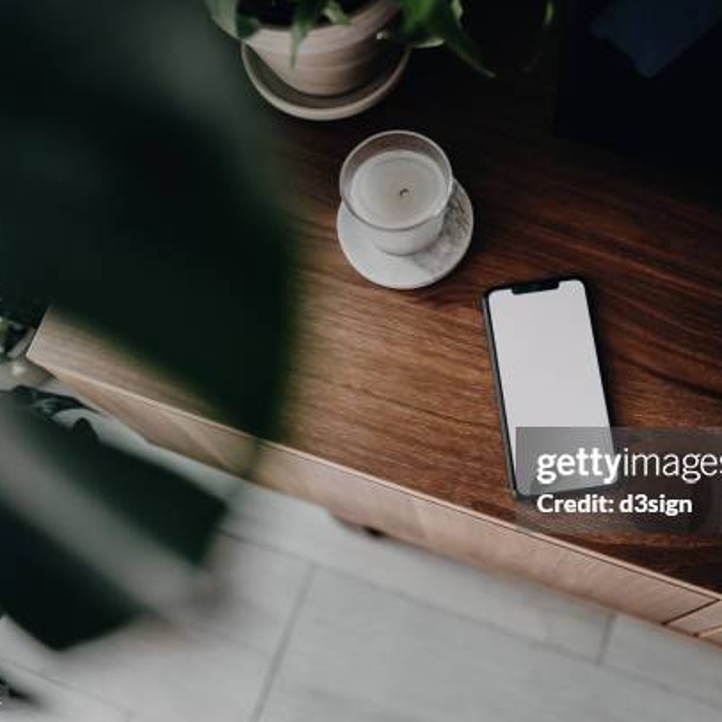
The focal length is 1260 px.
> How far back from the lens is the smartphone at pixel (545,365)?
I'd estimate 33 in.
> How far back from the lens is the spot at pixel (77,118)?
I'd estimate 36 in.
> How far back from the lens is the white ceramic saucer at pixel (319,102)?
I'd estimate 34 in.
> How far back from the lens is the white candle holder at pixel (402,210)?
I'd estimate 33 in.
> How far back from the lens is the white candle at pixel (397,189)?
I'd estimate 33 in.
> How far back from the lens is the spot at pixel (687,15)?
I'd estimate 29 in.
